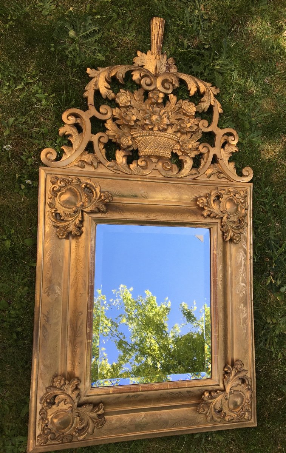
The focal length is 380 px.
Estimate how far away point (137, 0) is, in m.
1.56
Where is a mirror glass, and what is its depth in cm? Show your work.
Pixel: (151, 305)
Edges: (145, 382), (156, 226)
Size in the image = sqrt((156 - 145)^2 + (382 - 226)^2) = 156 px
Physical size ≈ 61.0 cm
Distance = focal length * physical size / size in the image = 380 * 61.0 / 156 = 148.6 cm
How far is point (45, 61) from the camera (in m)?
1.48
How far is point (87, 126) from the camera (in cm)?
145.3
